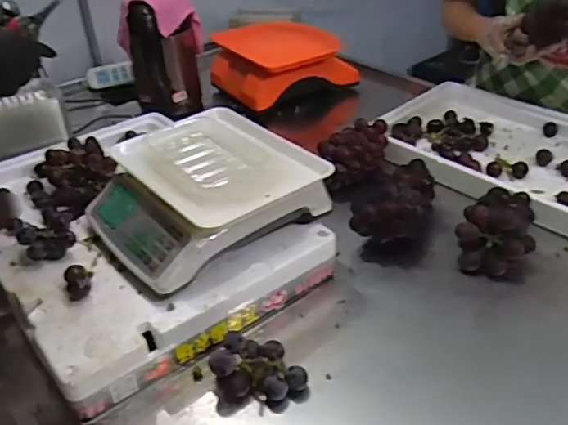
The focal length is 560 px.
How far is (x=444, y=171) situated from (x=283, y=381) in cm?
52.1

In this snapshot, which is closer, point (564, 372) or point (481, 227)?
point (564, 372)

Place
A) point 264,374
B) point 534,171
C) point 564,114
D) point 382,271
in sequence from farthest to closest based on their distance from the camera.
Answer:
1. point 564,114
2. point 534,171
3. point 382,271
4. point 264,374

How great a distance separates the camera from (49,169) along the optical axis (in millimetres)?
1011

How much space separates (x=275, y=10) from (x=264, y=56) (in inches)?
26.53

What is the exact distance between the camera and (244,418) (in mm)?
649

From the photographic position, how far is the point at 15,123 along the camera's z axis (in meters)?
1.13

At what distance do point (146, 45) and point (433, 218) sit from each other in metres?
0.70

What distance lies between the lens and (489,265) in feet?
2.67

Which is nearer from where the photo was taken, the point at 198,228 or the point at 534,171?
the point at 198,228

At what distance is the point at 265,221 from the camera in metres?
0.74

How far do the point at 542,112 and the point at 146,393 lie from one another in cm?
96.3

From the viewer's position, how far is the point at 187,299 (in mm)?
706

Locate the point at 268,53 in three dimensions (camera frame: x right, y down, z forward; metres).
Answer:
(-0.035, -0.373, 1.321)

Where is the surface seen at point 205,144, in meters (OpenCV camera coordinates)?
(-0.118, -0.102, 0.839)

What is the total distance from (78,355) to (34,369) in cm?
14.6

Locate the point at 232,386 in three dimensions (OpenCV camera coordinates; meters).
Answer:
(-0.059, 0.201, 0.650)

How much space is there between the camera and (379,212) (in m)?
0.84

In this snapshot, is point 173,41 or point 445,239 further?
point 173,41

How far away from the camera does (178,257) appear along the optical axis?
26.83 inches

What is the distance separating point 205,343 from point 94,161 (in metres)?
0.46

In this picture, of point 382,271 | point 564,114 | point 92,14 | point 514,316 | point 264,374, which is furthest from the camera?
point 92,14

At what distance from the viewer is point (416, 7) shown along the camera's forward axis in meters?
2.60
